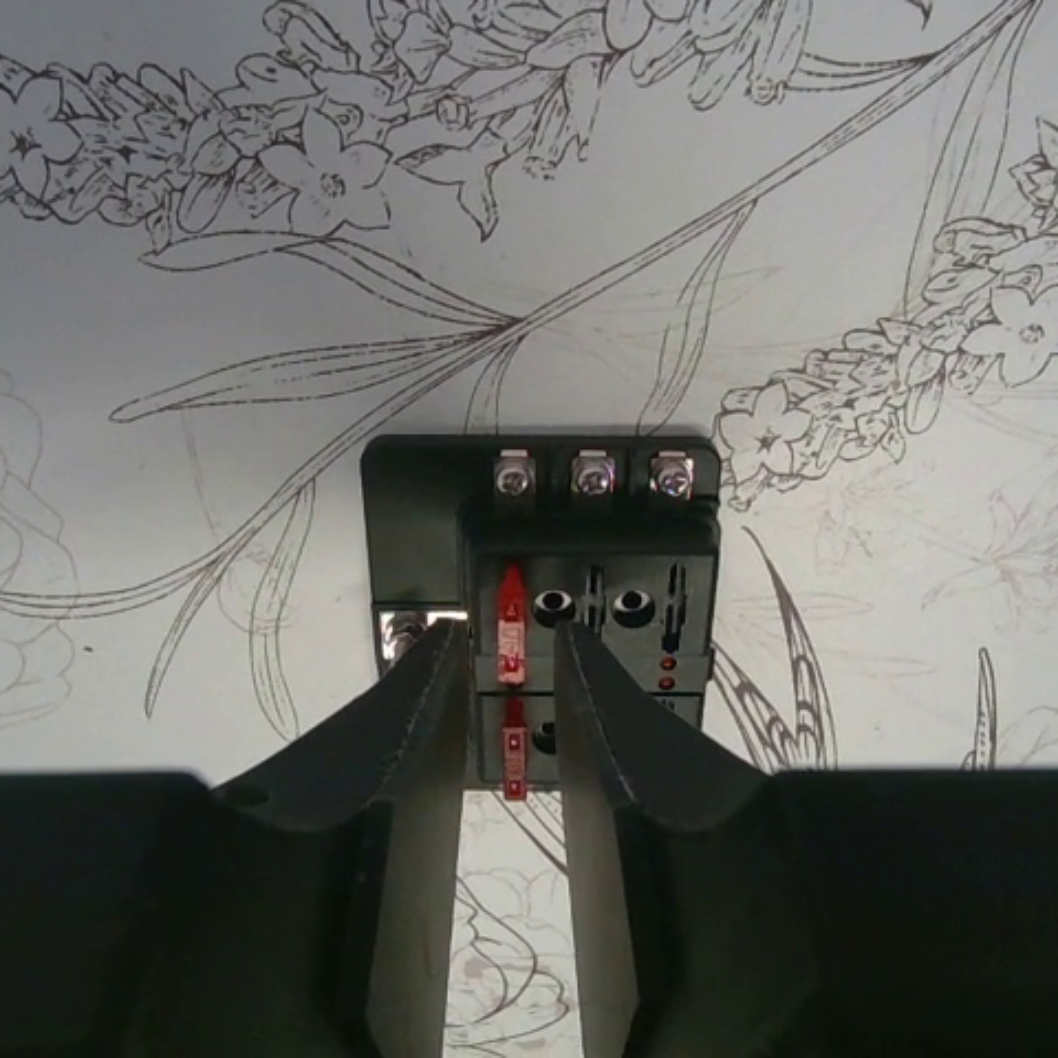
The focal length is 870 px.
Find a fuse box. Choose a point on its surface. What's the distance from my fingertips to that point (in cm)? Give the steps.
Where the fingertips would meet: at (482, 636), depth ≈ 15.0 cm
Fuse box: at (574, 541), depth ≈ 16.3 cm
Forward = object depth - fingertip depth = 16.3 - 15.0 = 1.3 cm
Right of the fingertips ≈ 1.7 cm
Down from the fingertips ≈ -1.6 cm
Distance = √(forward² + right² + down²) = √(1.3² + 1.7² + (-1.6)²) = 2.7 cm
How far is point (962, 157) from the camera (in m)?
0.149
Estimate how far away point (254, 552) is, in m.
0.183
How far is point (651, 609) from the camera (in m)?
0.167
